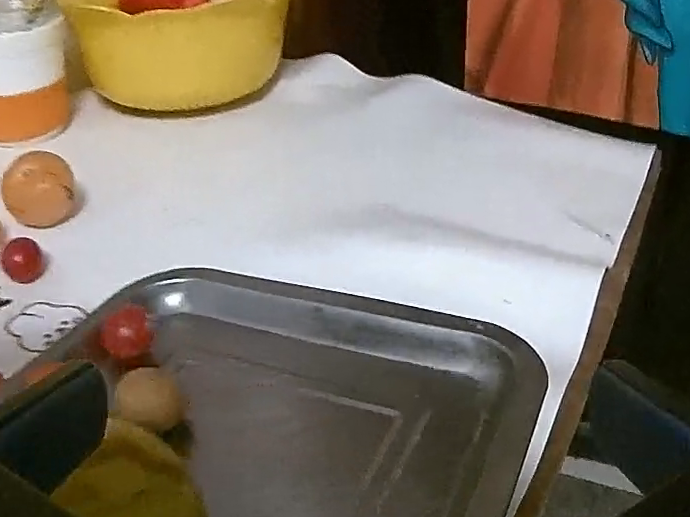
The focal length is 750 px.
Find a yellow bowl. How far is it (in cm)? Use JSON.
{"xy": [175, 59], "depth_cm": 55.1}
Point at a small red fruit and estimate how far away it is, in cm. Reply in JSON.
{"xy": [19, 258], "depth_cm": 37.2}
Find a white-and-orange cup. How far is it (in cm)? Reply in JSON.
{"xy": [14, 50], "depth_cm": 50.8}
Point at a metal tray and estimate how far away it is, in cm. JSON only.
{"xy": [352, 430], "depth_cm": 28.2}
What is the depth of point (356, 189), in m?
0.486
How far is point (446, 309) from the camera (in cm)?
36.0
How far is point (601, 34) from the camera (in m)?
0.806
